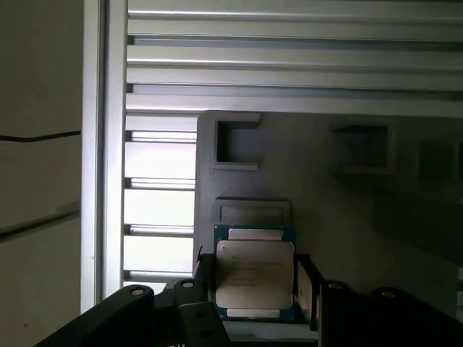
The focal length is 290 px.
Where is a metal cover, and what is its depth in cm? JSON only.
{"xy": [255, 272], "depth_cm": 15.4}
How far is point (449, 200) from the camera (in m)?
0.231
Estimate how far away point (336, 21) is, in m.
0.233
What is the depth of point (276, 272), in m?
0.154
